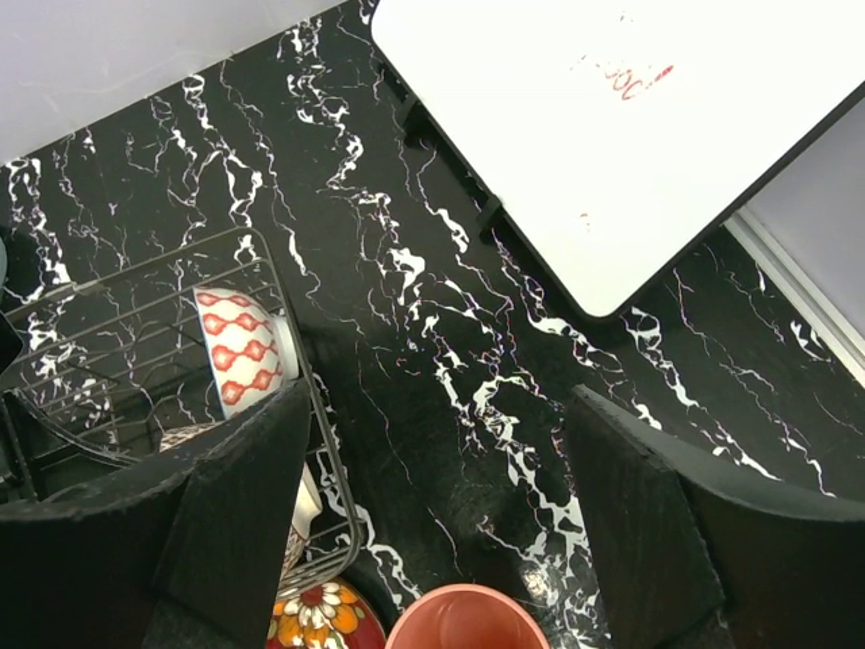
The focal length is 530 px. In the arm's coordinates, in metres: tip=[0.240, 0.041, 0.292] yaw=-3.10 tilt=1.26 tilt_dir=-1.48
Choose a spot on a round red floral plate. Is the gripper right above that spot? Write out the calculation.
Round red floral plate: pixel (329, 615)
Going straight down, the gripper lands at: (497, 490)
Gap right in the picture: about -0.126 m
Gap up in the picture: about -0.087 m
Picture right, in the arm's axes = (cos(yaw), sin(yaw)) = (cos(-3.10), sin(-3.10)) = (-0.999, -0.042)
Picture up, in the arm's axes = (-sin(yaw), cos(yaw)) = (0.042, -0.999)
Move = gap right * picture right + gap up * picture up = -0.126 * (-0.999, -0.042) + (-0.087) * (0.042, -0.999) = (0.122, 0.092) m
New position = tip + move = (0.240, 0.041) + (0.122, 0.092) = (0.362, 0.133) m
Distance to move = sqrt(0.122^2 + 0.092^2) = 0.153 m
Lined up (within 0.02 m)? 0.153 >= 0.02, so no
